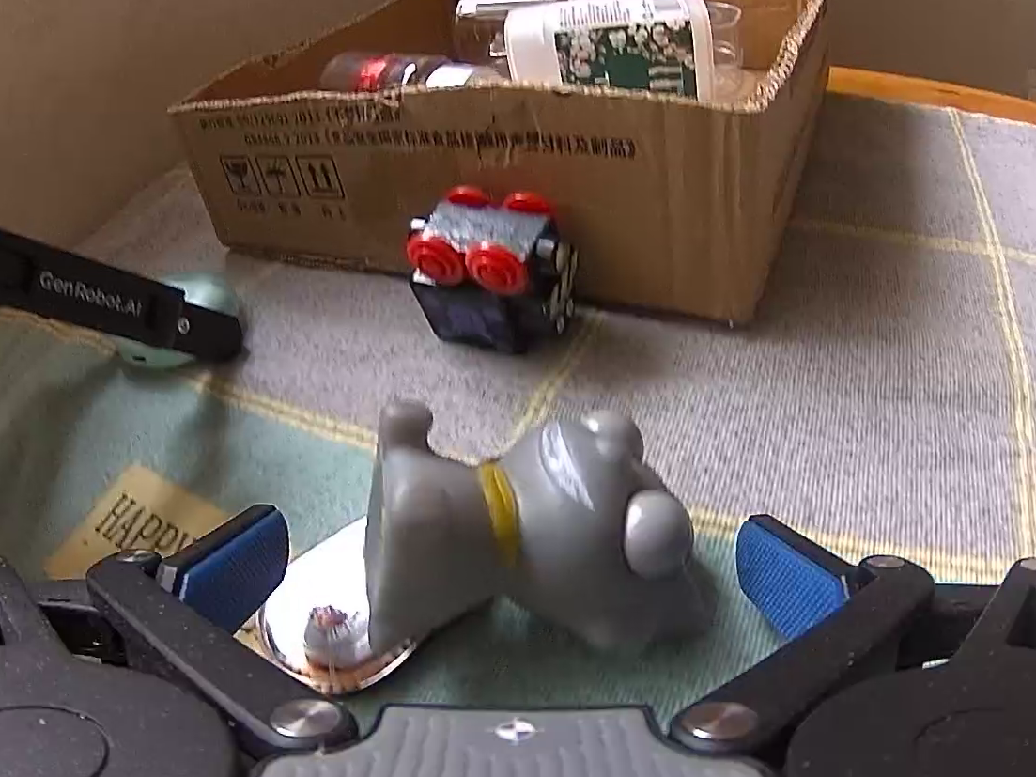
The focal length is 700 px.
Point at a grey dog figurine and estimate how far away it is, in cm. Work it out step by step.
Location: (566, 525)
Opposite edges: (366, 525), (691, 525)
Apparent size = 691 - 366 = 325 px
Actual size ~ 6.3 cm
Distance from the camera = focal length * actual size / apparent size = 700 * 6.3 / 325 = 13.6 cm
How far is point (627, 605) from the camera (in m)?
0.135
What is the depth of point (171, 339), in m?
0.188
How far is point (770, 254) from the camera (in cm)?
22.7
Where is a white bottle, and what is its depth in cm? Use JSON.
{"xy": [640, 42], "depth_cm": 25.4}
